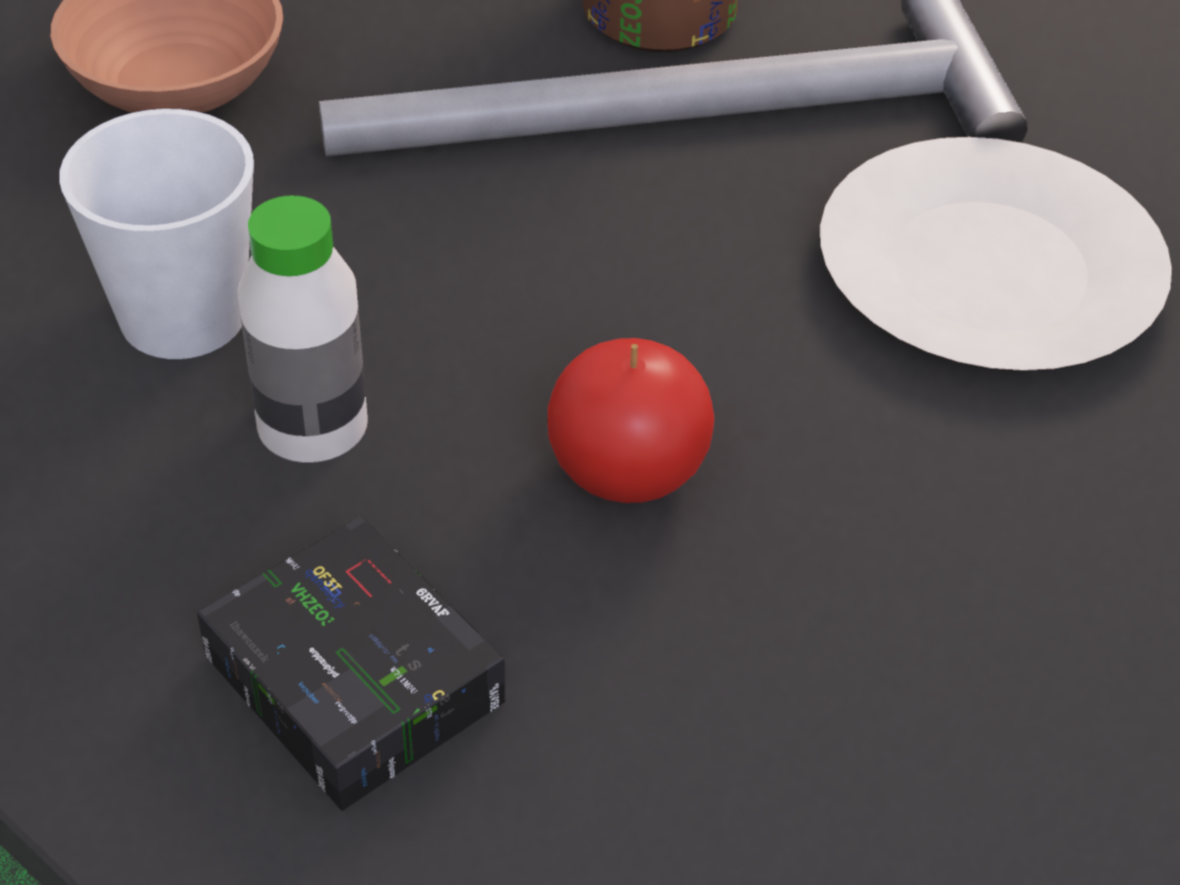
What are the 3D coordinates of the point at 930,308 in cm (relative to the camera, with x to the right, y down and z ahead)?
(14.6, -5.8, 83.6)

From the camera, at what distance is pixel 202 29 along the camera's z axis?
37.49 inches

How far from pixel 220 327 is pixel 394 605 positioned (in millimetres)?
177

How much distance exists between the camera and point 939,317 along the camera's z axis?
2.725 feet

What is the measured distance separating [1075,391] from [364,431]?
0.294 metres

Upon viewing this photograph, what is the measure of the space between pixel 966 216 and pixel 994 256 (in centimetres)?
2.8

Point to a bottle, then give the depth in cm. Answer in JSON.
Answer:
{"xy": [301, 333], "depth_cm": 72.1}

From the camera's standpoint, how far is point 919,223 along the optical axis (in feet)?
2.865

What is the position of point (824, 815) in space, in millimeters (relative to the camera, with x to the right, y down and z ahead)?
(80, 128, 667)

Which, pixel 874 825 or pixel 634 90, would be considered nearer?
pixel 874 825

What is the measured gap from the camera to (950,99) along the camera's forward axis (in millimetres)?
926

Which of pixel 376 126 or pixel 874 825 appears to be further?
pixel 376 126

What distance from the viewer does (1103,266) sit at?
0.851 meters

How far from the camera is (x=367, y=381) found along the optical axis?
0.803 m

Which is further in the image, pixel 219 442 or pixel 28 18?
pixel 28 18

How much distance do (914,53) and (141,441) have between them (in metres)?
0.409

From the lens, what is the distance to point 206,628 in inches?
27.00

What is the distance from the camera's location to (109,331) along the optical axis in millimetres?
819

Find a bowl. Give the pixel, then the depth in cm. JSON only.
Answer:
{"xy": [166, 49], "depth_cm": 94.8}
